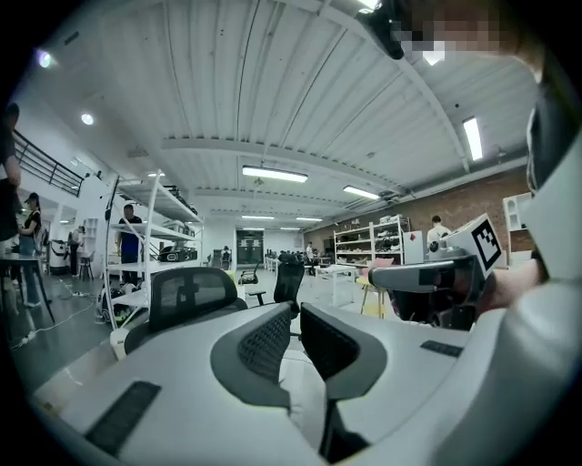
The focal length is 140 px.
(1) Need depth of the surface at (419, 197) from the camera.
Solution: approximately 3.28 meters
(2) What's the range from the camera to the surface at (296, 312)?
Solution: approximately 1.55 meters
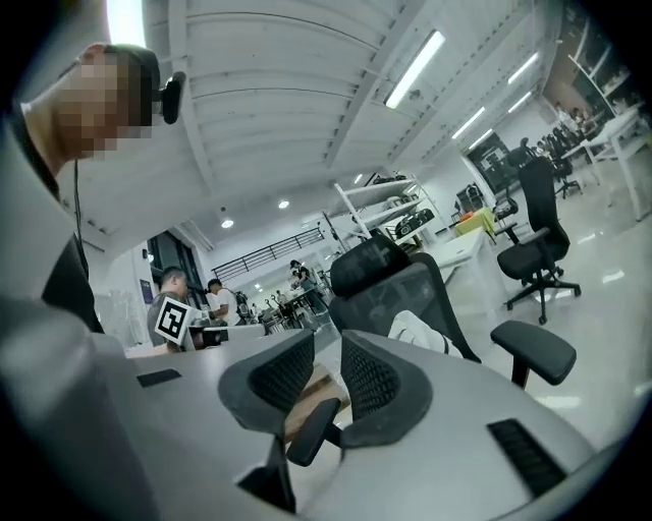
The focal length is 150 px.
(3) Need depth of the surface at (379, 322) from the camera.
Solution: approximately 0.66 meters
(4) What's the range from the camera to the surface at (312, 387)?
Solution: approximately 1.51 meters
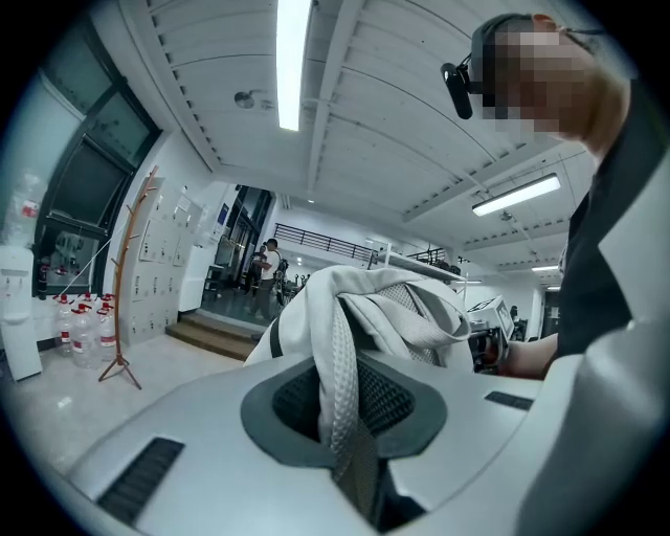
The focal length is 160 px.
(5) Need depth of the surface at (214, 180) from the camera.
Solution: approximately 2.51 meters
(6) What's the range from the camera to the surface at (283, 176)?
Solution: approximately 2.73 meters
